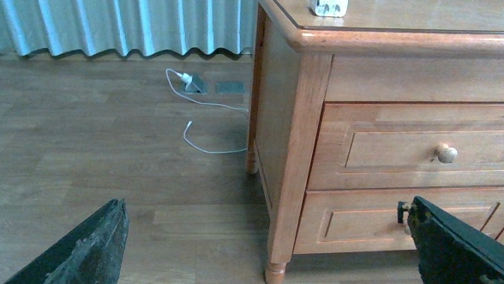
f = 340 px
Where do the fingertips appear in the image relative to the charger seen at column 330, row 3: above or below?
Below.
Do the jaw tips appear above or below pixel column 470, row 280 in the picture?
Above.
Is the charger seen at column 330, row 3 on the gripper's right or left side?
Right.
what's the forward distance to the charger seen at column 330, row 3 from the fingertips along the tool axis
About 0.358 m.
